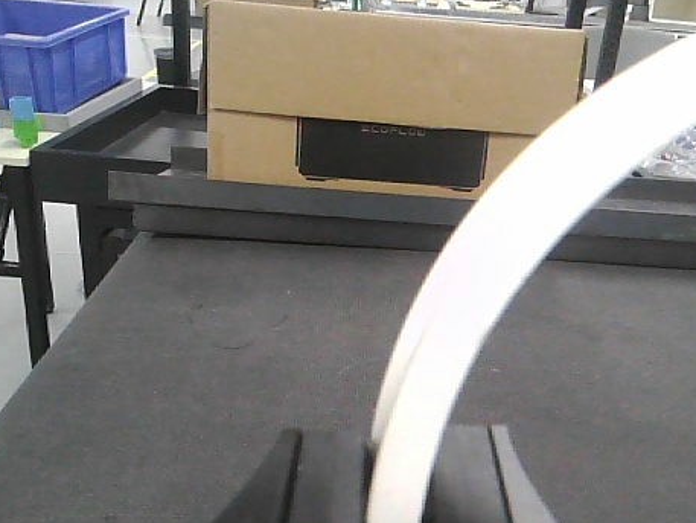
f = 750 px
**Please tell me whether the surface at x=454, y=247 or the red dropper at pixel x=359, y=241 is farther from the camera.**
I don't see a red dropper.

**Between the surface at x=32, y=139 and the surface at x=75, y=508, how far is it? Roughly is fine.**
about 100 cm

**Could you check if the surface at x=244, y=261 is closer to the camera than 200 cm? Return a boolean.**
true

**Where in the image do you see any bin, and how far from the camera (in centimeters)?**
x=17, y=46, 146 cm

